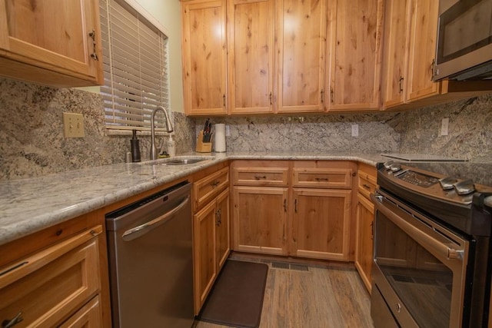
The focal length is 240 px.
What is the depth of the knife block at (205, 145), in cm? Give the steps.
Edges: (202, 130), (202, 153)
Actual size: about 24.3 cm
Size in pixels = 153 - 130 = 23 px
Depth = focal length * actual size / size in pixels = 240 * 24.3 / 23 = 253.6 cm
